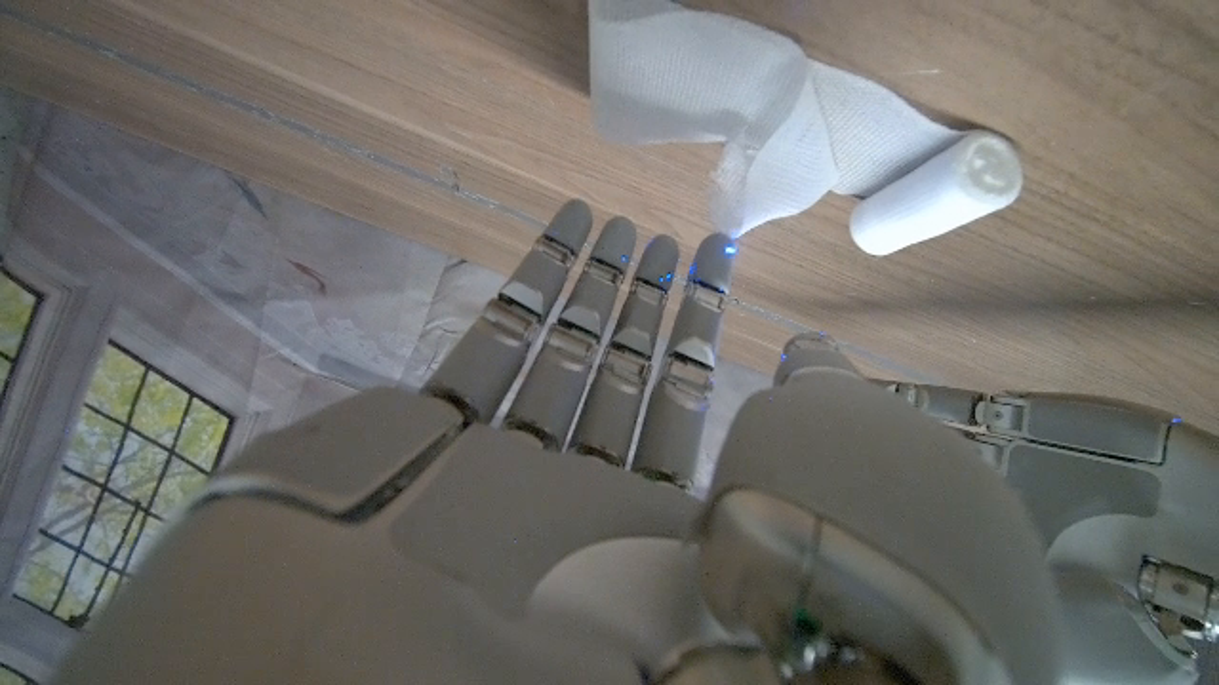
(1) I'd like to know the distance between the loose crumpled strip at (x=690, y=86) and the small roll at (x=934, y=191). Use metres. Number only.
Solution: 0.092
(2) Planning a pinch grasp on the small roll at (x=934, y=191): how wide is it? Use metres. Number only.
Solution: 0.023
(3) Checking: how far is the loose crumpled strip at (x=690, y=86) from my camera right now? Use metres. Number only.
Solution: 0.157
